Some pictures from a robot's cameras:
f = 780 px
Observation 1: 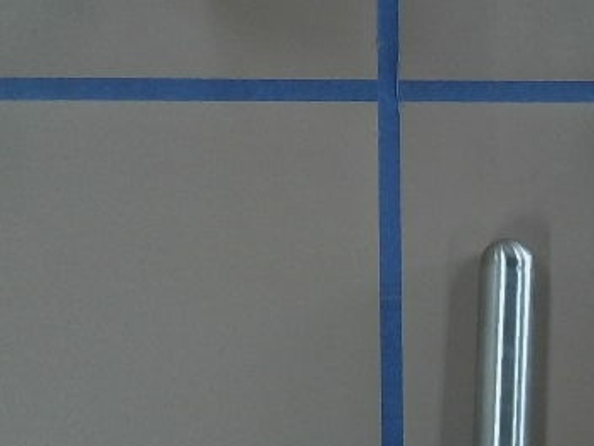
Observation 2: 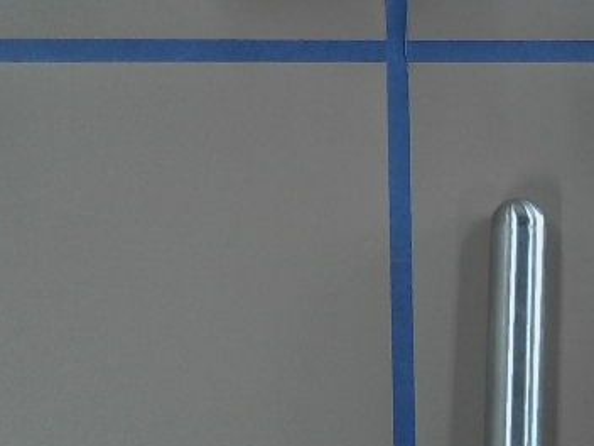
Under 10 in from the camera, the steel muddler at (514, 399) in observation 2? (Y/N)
N.
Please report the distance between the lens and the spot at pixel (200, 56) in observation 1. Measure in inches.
13.8 in.
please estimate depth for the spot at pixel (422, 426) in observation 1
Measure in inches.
13.7 in.
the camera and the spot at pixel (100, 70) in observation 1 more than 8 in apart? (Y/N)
Y.
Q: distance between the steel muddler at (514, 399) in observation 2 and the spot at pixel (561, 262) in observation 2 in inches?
2.5 in.
